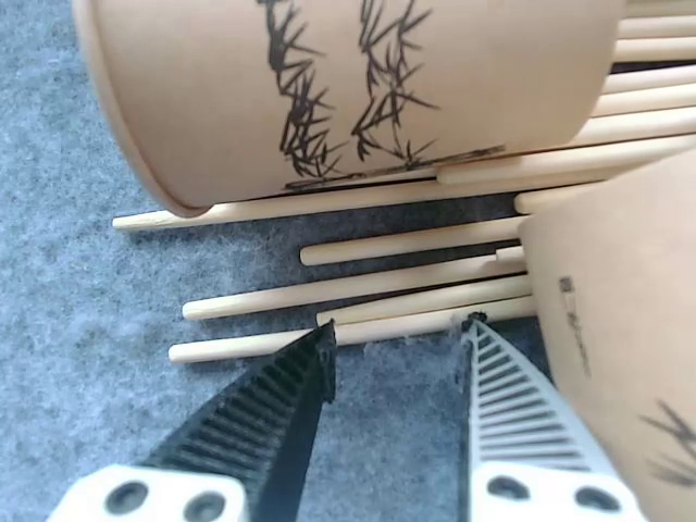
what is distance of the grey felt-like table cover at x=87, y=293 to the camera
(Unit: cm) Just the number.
15.7

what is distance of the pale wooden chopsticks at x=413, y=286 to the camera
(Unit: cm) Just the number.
13.5

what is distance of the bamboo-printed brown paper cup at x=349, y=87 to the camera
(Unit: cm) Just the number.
8.6

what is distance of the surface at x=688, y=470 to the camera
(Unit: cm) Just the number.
6.5

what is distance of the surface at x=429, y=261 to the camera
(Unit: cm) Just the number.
13.8

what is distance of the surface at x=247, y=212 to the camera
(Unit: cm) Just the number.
14.3

